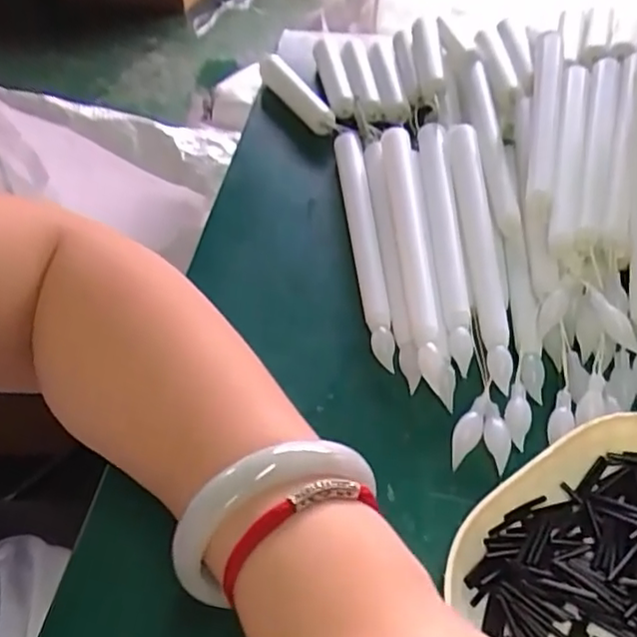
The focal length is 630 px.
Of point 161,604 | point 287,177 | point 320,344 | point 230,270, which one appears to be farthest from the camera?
point 287,177

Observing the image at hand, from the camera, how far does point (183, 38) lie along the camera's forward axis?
2281mm

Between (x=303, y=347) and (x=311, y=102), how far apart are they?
0.648ft

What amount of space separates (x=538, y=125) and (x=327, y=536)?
28.3 centimetres

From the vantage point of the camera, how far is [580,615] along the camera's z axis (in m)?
0.216

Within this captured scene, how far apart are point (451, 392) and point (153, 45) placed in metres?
2.276

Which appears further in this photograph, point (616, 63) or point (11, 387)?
point (616, 63)

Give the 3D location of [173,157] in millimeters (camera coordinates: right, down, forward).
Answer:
(-100, -111, 436)

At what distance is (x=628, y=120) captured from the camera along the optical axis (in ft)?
1.139

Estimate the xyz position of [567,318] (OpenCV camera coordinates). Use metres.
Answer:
(0.115, 0.000, 0.293)

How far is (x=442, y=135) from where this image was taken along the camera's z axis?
371 mm

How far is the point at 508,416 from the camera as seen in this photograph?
0.266m

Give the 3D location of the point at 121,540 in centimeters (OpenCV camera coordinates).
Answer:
(-7.0, 7.9, 22.6)

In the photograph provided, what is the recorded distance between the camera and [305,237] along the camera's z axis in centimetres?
36.4

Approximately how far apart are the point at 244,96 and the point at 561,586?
2.231ft

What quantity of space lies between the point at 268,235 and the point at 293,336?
3.02 inches

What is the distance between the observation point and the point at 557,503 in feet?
0.792

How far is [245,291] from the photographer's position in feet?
1.140

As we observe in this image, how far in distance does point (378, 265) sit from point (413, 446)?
0.336 feet

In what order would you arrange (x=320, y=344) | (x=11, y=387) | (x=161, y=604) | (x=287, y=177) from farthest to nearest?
(x=287, y=177), (x=320, y=344), (x=11, y=387), (x=161, y=604)

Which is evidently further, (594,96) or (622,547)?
(594,96)

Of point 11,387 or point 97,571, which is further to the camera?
point 11,387

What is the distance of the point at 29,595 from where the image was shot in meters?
0.379
